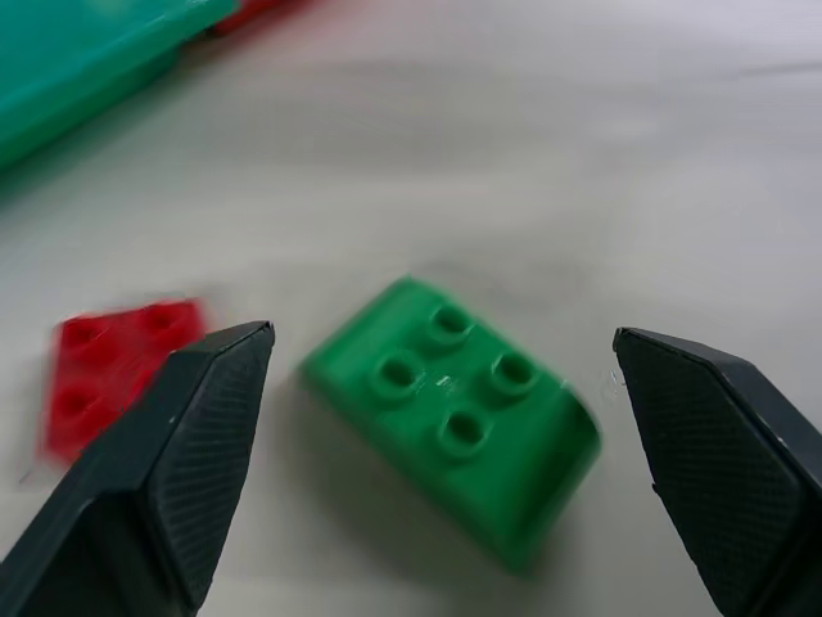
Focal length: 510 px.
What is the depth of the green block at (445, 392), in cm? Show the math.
True span ≈ 5.8 cm
Endpoints: (358, 313), (565, 501)
Span in the image = √((565 − 358)² + (501 − 313)²) = 280 px
Distance from the camera = focal length × true span / span in the image = 510 × 5.8 / 280 = 10.6 cm
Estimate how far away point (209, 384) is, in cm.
7.0
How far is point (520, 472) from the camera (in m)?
0.094
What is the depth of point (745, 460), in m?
0.065
